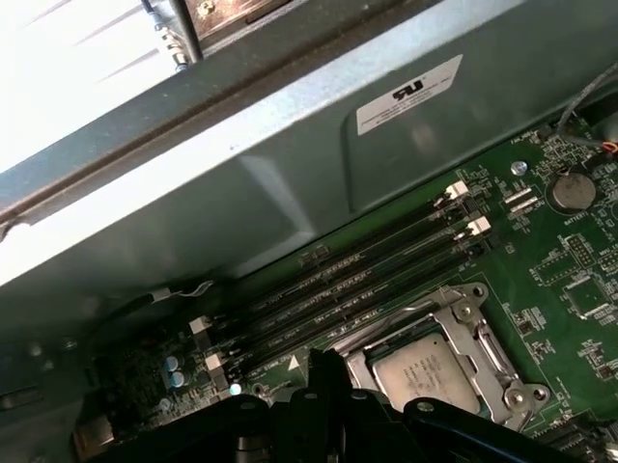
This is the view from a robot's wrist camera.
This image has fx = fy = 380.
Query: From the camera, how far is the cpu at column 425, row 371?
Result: I'd estimate 7.4 in.
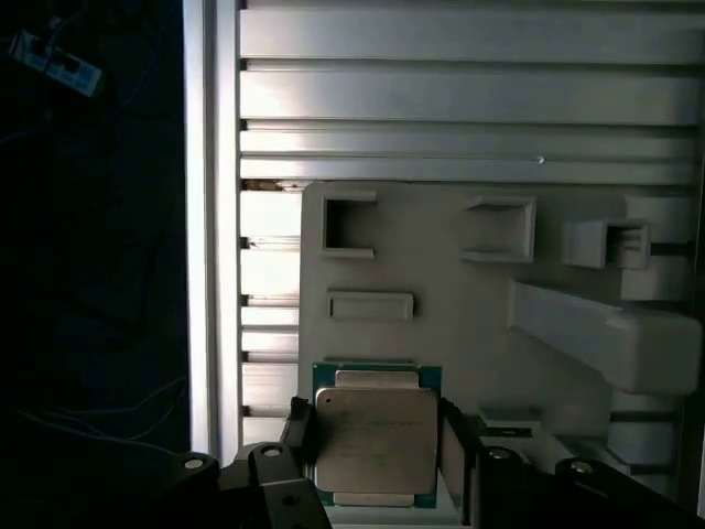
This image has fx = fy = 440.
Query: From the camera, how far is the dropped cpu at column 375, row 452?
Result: I'd estimate 5.9 in.
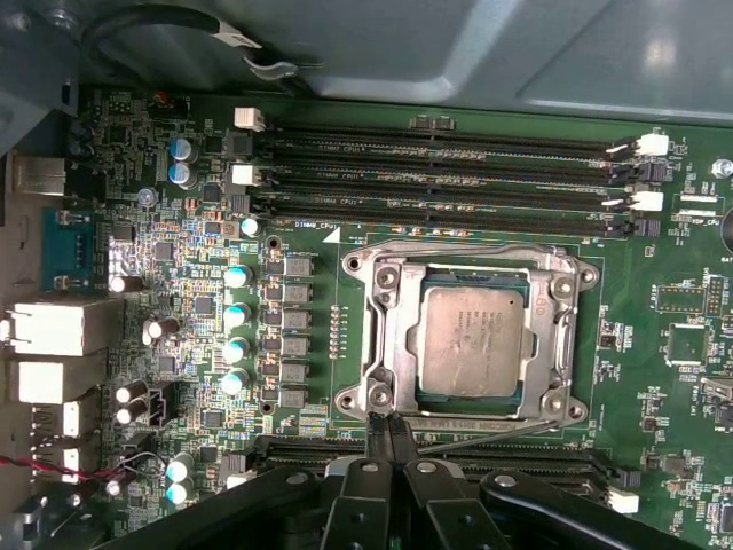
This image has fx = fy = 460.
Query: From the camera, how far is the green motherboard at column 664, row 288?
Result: I'd estimate 7.3 in.
